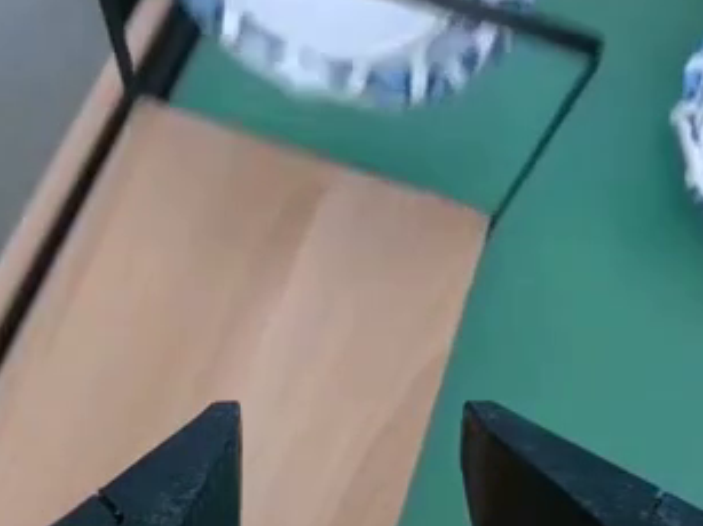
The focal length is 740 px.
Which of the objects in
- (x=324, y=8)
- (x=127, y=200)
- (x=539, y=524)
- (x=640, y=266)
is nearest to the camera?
(x=539, y=524)

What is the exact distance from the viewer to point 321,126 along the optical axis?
0.462 meters

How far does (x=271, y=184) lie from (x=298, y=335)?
0.083 meters

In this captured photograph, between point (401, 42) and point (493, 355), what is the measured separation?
0.590ft

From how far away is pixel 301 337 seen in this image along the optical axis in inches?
14.31

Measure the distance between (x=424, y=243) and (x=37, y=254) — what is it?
0.209 meters

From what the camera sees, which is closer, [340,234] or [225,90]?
[340,234]

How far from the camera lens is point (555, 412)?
40.6cm

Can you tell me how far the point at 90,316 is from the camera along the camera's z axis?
0.354m

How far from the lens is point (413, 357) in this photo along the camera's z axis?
14.32 inches

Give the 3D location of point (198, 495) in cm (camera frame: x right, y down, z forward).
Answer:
(-1.6, 2.3, 7.2)

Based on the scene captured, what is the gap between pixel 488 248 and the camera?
0.443 m

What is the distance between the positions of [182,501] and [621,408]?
14.97 inches

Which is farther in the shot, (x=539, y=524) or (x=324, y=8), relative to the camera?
(x=324, y=8)

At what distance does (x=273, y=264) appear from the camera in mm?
376

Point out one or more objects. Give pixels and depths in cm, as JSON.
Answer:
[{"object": "board", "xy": [259, 323], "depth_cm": 36.4}]

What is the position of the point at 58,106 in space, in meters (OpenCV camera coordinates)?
(-0.565, -0.301, 1.395)

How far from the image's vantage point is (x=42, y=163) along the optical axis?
1343 millimetres
